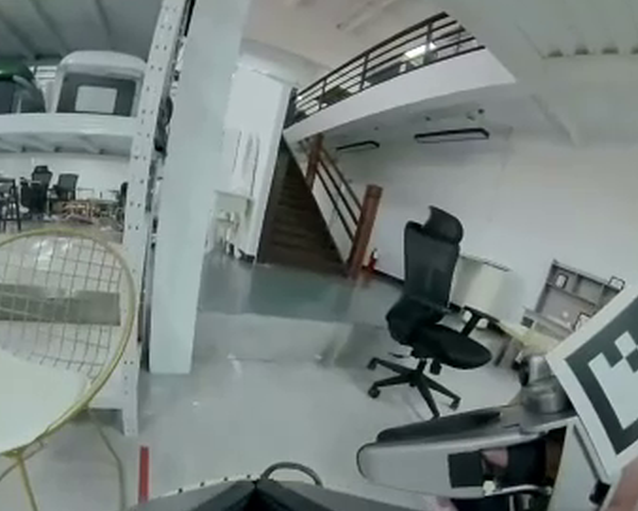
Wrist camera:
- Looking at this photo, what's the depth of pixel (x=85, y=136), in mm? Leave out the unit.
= 709
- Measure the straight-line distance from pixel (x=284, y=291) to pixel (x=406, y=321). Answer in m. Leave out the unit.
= 1.063
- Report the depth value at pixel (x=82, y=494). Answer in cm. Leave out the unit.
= 43.1
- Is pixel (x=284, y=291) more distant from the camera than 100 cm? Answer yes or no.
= Yes.
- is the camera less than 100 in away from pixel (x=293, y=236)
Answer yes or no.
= No.
